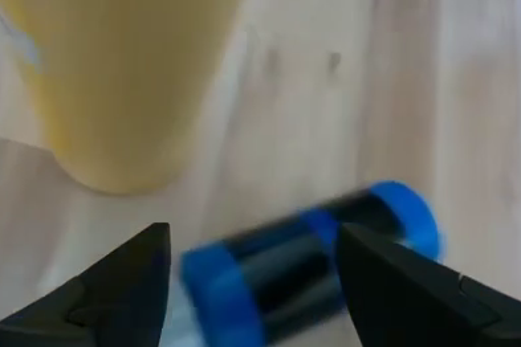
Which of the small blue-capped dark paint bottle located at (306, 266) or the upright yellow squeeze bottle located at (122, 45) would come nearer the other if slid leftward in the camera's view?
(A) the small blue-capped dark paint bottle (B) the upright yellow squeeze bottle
A
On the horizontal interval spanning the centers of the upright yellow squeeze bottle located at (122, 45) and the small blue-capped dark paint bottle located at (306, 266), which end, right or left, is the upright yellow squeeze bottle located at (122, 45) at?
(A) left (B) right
A
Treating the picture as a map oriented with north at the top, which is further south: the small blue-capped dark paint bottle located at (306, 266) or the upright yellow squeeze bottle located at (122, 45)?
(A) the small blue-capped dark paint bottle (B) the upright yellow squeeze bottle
A
